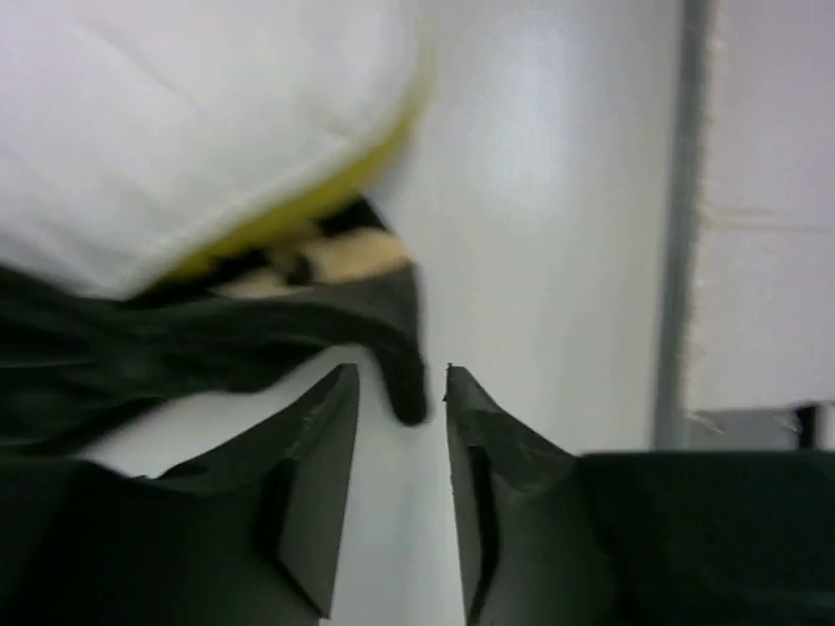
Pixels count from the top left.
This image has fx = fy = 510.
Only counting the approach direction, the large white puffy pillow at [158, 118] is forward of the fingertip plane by 0.092 m.
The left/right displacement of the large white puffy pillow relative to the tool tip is 0.090 m to the left.
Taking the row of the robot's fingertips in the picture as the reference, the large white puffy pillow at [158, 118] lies above it.
